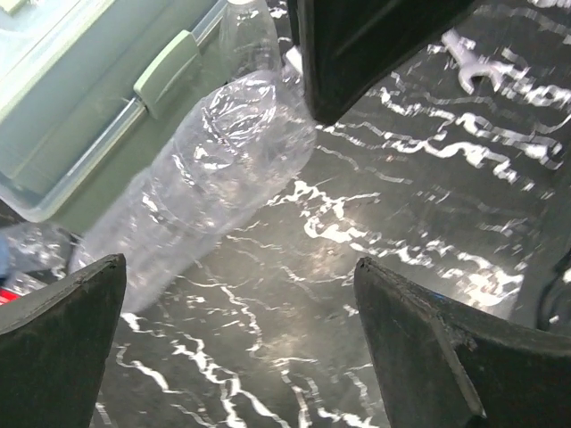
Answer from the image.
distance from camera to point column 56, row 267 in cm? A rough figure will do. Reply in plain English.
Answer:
The depth is 45 centimetres.
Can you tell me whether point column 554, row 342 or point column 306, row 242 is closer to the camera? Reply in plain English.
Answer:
Should be point column 554, row 342.
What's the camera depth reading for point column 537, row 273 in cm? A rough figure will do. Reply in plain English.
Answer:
40 centimetres from the camera.
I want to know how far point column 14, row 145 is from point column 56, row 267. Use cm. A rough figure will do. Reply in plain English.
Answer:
19 centimetres or so.
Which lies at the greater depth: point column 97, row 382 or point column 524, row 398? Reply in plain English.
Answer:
Looks like point column 97, row 382.
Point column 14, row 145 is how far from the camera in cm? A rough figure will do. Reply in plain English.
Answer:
Around 32 centimetres.
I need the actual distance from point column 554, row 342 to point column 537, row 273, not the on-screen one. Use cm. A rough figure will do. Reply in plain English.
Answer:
The distance is about 38 centimetres.
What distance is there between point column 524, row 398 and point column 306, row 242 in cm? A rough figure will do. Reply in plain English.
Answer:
Looks like 37 centimetres.
